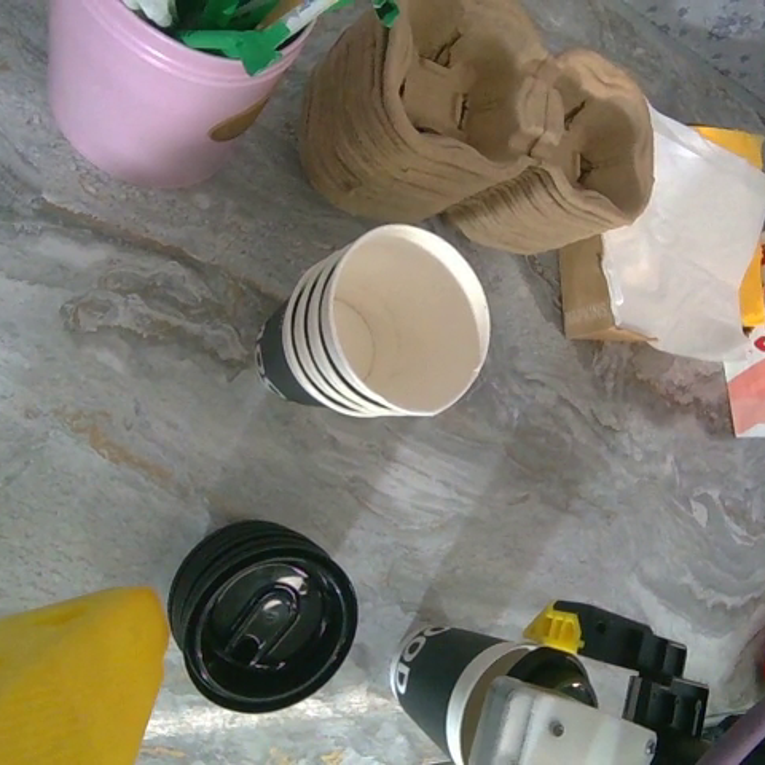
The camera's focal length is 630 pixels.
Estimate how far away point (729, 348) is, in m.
0.575
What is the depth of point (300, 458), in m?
0.419
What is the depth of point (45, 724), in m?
0.069
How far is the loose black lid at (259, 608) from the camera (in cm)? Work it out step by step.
True size ≈ 10.4 cm
Opposite edges: (220, 529), (304, 699)
Apparent size = √((304 - 220)² + (699 - 529)²) = 190 px
Depth = focal length × true size / apparent size = 630 × 10.4 / 190 = 34.5 cm
